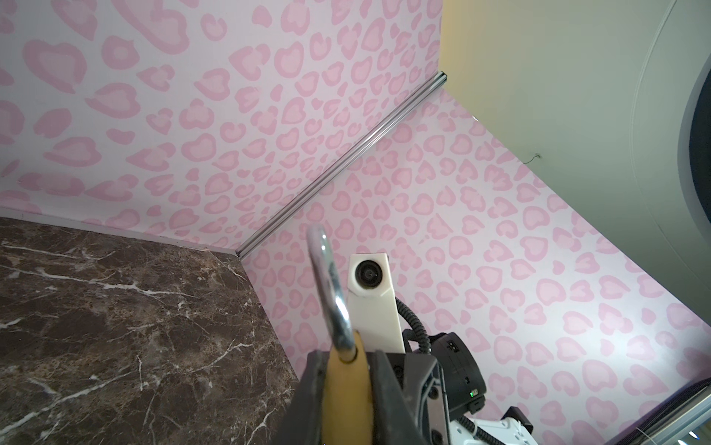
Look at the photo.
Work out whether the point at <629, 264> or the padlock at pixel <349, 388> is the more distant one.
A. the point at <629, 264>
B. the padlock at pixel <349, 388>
A
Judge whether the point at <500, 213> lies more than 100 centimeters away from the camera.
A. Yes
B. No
B
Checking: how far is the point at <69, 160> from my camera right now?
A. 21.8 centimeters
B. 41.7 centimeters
B
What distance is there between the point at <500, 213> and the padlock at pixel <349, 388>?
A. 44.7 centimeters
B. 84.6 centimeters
B
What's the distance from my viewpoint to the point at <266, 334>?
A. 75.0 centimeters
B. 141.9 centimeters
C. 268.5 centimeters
A
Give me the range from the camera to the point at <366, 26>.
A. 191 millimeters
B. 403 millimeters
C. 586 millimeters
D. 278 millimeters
C
